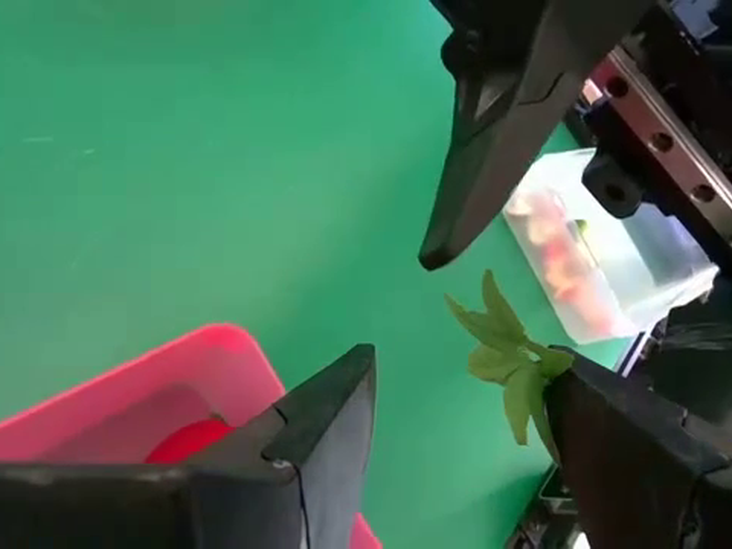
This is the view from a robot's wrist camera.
Relative to the camera, the spot at (156, 58) sits at a depth of 0.351 m.
Of the two, the spot at (0, 168) and the spot at (410, 426), the farther is the spot at (410, 426).
Checking the spot at (264, 299) against the spot at (720, 385), the farther from the camera turns out to be the spot at (264, 299).
